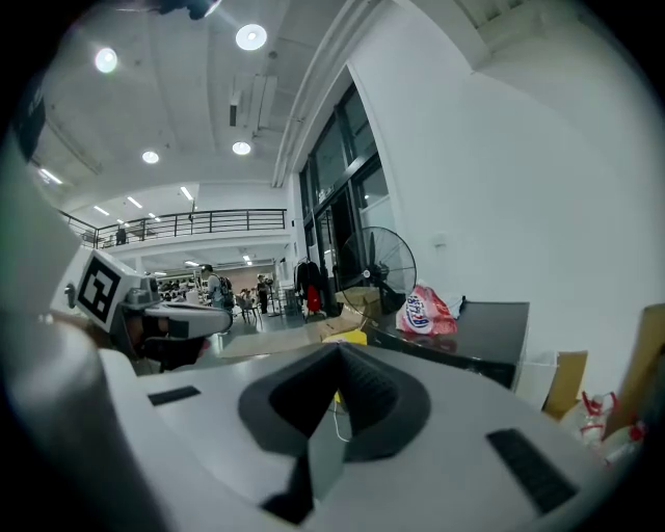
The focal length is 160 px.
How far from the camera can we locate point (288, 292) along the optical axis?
442.7 cm

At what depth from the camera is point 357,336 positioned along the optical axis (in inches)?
48.91

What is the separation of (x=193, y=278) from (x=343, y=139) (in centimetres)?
566.1

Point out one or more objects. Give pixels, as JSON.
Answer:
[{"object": "machine", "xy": [488, 334]}]

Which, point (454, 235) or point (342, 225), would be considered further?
point (342, 225)

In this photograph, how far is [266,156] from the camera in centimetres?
416.9

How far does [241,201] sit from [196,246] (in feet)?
6.873

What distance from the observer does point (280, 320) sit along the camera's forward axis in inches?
153.69

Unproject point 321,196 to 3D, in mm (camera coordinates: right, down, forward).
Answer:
(-352, -1480, 3263)

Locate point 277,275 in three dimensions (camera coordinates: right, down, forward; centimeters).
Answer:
(-197.4, 37.9, 498.2)

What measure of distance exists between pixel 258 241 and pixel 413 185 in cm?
481.9

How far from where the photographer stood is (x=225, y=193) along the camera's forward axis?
4.418 meters

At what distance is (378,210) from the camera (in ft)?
6.744

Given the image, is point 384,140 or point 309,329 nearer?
point 384,140

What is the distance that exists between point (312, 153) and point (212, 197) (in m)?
3.620

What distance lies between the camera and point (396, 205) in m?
1.377

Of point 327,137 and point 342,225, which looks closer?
point 342,225

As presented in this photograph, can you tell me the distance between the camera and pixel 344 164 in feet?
8.549
